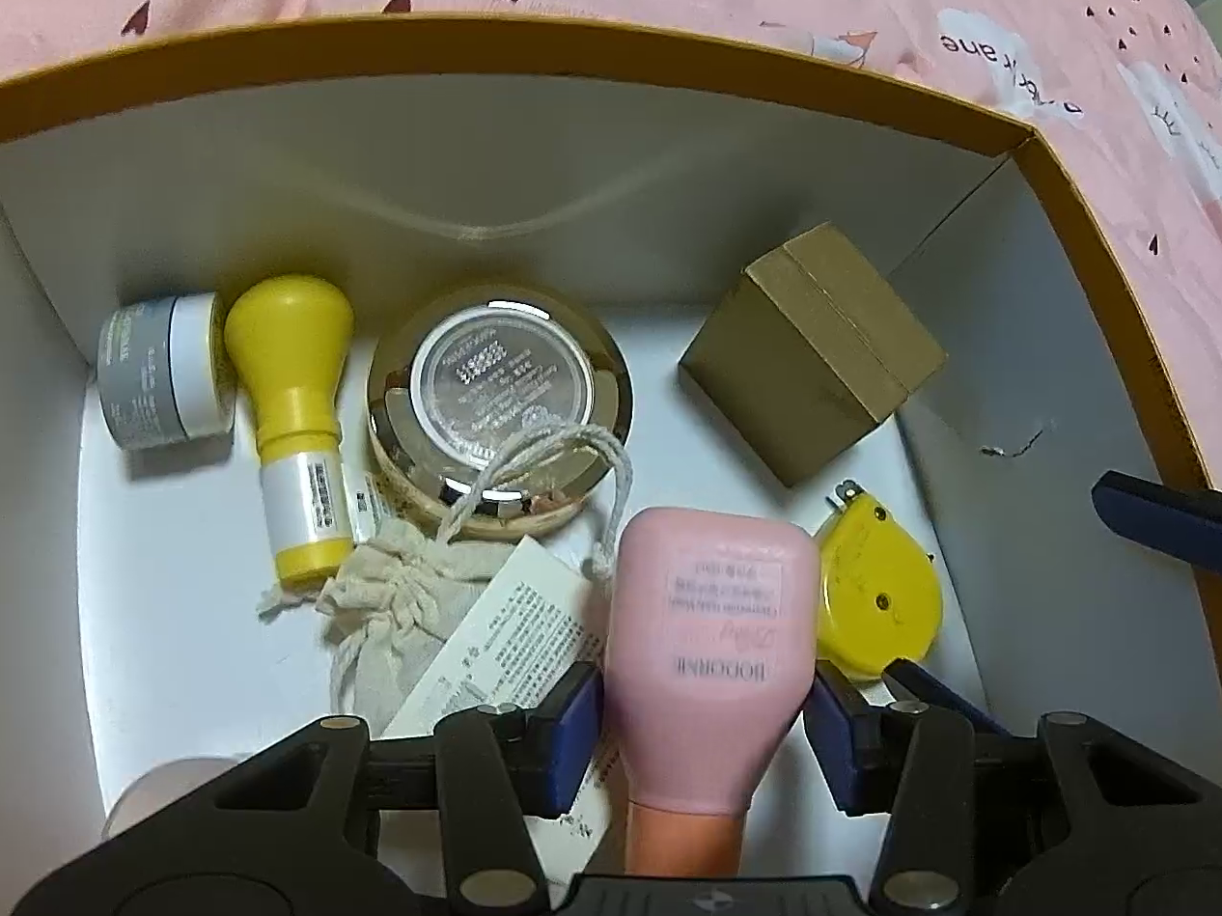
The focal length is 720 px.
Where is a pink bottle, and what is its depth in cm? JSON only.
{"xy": [708, 626], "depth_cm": 13.5}
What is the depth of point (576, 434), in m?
0.189
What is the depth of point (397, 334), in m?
0.181
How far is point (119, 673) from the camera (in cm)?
14.3
